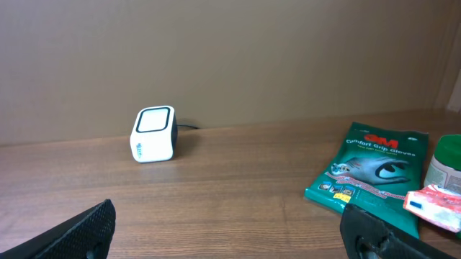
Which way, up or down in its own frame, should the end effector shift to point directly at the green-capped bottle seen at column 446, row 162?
Down.
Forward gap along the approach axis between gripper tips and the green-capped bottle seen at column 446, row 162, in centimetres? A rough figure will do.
19 centimetres.
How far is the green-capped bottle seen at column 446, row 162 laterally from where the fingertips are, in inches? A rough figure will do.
Right 11 inches.
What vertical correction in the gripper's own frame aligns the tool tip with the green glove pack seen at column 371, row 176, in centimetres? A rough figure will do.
Down 15 centimetres.
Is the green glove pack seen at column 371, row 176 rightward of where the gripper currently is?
Yes.
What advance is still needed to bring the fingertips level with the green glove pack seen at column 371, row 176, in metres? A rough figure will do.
0.24 metres.
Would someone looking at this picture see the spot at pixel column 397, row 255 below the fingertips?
Yes.
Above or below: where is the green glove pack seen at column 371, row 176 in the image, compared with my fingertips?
Above.
